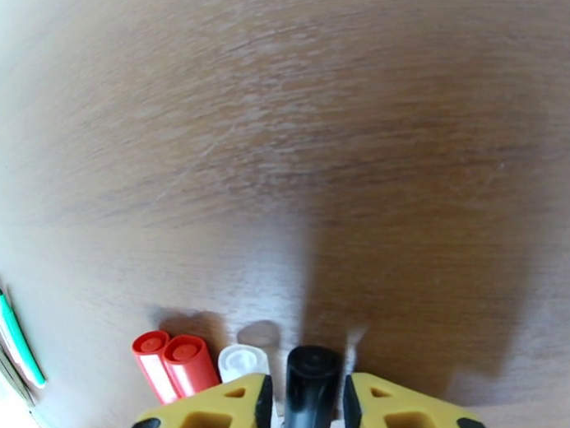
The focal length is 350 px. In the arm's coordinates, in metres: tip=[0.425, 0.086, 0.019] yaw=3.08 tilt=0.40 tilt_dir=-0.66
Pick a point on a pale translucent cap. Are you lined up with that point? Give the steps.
Pale translucent cap: at (238, 360)
Where the gripper would land: (325, 378)
Error right in the picture ≈ -0.028 m
Error up in the picture ≈ -0.001 m
Picture right, in the arm's axes = (cos(yaw), sin(yaw)) = (cos(3.08), sin(3.08)) = (-0.998, 0.062)
Picture up, in the arm's axes = (-sin(yaw), cos(yaw)) = (-0.062, -0.998)
Move = error right * picture right + error up * picture up = -0.028 * (-0.998, 0.062) + (-0.001) * (-0.062, -0.998) = (0.028, -0.001) m
Goal = tip + move = (0.425, 0.086) + (0.028, -0.001) = (0.453, 0.085) m
Distance to move = sqrt(0.028^2 + (-0.001)^2) = 0.028 m
Lined up (within 0.02 m)? 0.028 >= 0.02, so no
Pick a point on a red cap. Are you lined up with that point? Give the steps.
Red cap: at (186, 358)
Where the gripper would land: (325, 378)
Error right in the picture ≈ -0.047 m
Error up in the picture ≈ -0.003 m
Picture right, in the arm's axes = (cos(yaw), sin(yaw)) = (cos(3.08), sin(3.08)) = (-0.998, 0.062)
Picture up, in the arm's axes = (-sin(yaw), cos(yaw)) = (-0.062, -0.998)
Move = error right * picture right + error up * picture up = -0.047 * (-0.998, 0.062) + (-0.003) * (-0.062, -0.998) = (0.047, 0.000) m
Goal = tip + move = (0.425, 0.086) + (0.047, 0.000) = (0.472, 0.086) m
Distance to move = sqrt(0.047^2 + 0.000^2) = 0.047 m
Lined up (within 0.02 m)? 0.047 >= 0.02, so no
